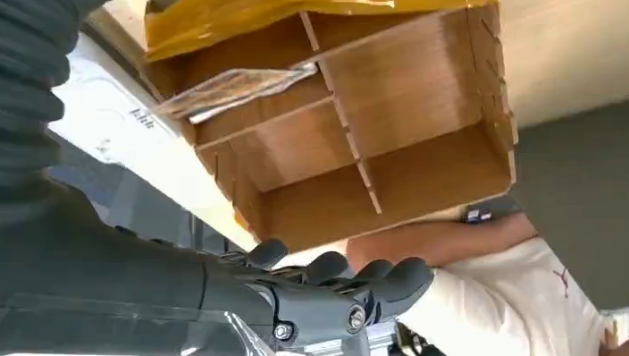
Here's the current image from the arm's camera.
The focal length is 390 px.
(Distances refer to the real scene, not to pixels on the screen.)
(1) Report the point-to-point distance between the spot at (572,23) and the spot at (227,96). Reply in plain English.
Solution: The distance separating the spot at (572,23) and the spot at (227,96) is roughly 12.4 inches.
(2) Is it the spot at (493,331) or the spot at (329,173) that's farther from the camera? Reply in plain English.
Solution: In this photo, of the spot at (493,331) and the spot at (329,173), the more distant one is the spot at (493,331).
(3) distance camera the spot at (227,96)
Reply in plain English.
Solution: The camera is separated from the spot at (227,96) by 9.2 inches.
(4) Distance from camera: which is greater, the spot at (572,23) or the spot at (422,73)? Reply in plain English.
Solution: Measured from the camera, the farther of the spot at (572,23) and the spot at (422,73) is the spot at (572,23).
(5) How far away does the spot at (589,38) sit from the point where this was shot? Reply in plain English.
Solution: The camera is separated from the spot at (589,38) by 14.1 inches.
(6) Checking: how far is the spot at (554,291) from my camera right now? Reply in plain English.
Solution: In camera coordinates, the spot at (554,291) has a depth of 24.9 inches.
